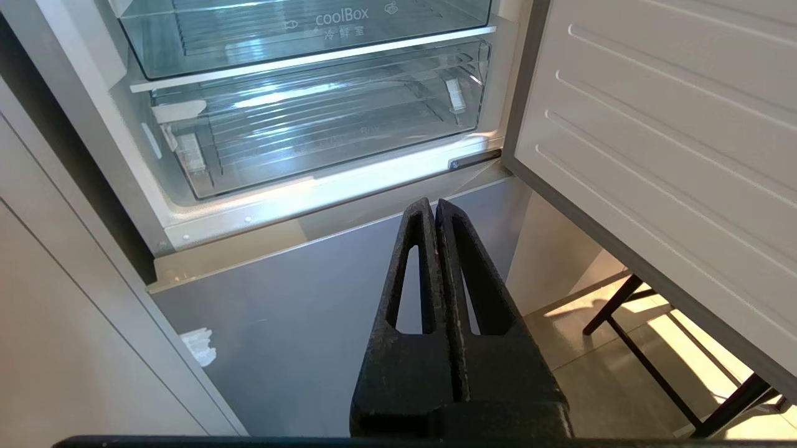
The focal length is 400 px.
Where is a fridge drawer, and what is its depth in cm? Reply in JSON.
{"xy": [258, 128], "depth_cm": 50.3}
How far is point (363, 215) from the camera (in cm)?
58.3
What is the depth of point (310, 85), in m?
0.500
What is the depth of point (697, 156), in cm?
36.0
